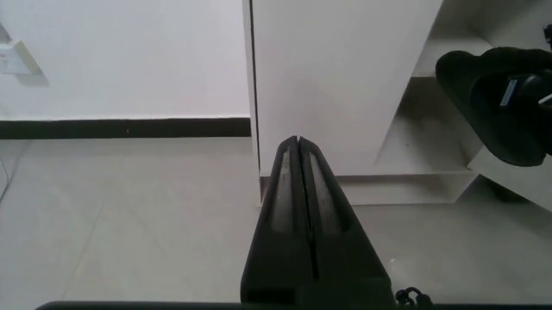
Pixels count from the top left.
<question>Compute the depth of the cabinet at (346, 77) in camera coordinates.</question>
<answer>roughly 38.3 centimeters</answer>
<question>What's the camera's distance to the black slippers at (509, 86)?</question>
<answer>roughly 30.3 centimeters</answer>
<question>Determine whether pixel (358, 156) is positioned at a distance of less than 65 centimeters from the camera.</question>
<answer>yes</answer>
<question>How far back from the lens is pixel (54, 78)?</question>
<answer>roughly 62.0 centimeters</answer>
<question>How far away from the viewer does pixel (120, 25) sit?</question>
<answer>roughly 54.7 centimeters</answer>
